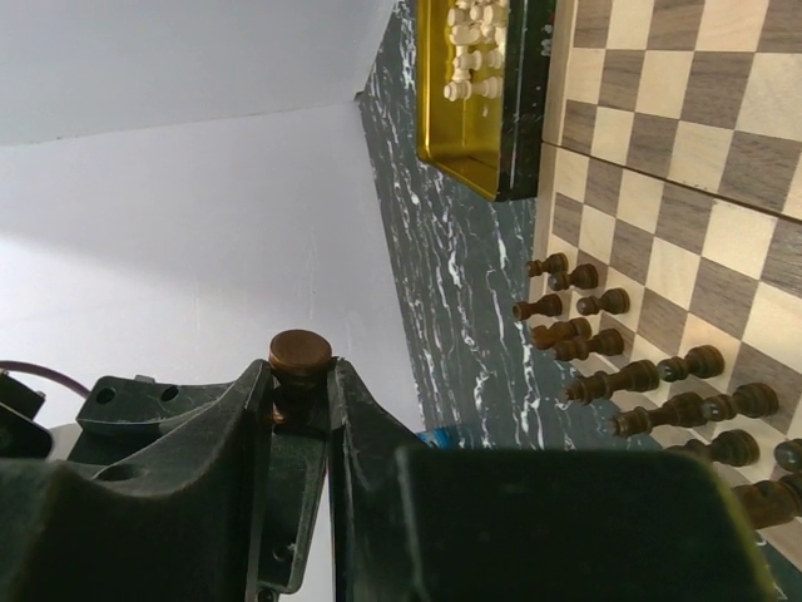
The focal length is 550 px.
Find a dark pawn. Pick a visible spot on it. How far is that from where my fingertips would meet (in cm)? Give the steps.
Where the fingertips would meet: at (299, 371), depth ≈ 14.9 cm
Dark pawn: at (701, 364), depth ≈ 25.5 cm
Forward = object depth - fingertip depth = 25.5 - 14.9 = 10.6 cm
Right of the fingertips ≈ 18.4 cm
Down from the fingertips ≈ 1.0 cm
Distance = sqrt(forward^2 + right^2 + down^2) = sqrt(10.6^2 + 18.4^2 + 1.0^2) = 21.3 cm
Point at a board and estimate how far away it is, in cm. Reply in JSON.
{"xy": [708, 218], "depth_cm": 24.8}
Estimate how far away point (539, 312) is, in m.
0.38
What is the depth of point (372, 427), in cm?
9.3
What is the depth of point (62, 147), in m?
0.91
